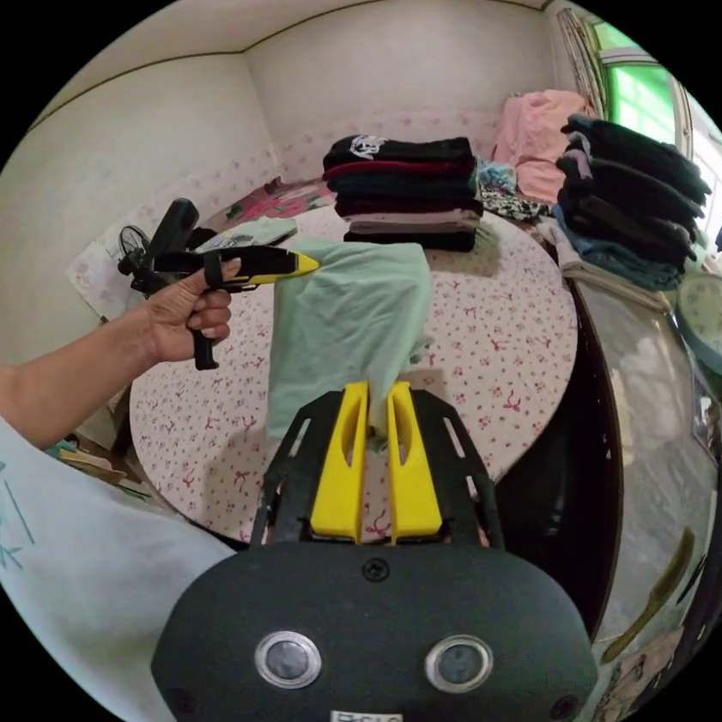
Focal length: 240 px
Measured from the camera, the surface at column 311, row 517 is 6 centimeters away.
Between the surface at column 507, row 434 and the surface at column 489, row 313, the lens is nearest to the surface at column 507, row 434.
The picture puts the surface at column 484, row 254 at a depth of 54 centimeters.
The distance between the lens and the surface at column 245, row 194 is 213 centimeters.
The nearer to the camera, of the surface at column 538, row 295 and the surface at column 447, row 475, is the surface at column 447, row 475.
